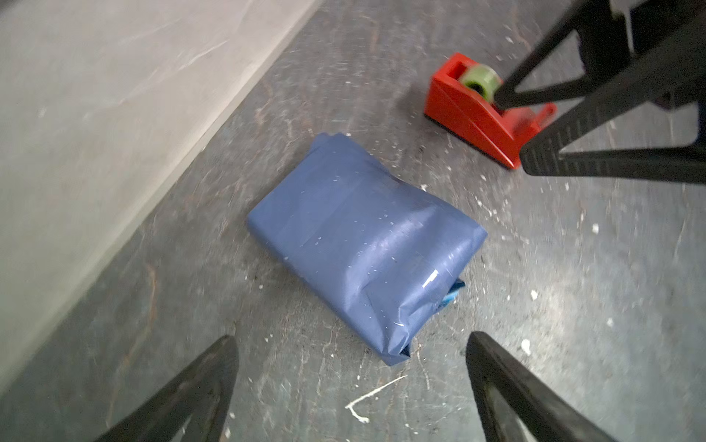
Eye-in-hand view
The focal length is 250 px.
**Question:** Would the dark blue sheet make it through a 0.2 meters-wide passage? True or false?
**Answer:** true

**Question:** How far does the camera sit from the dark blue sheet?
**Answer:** approximately 0.23 meters

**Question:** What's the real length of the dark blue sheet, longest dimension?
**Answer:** approximately 0.20 meters

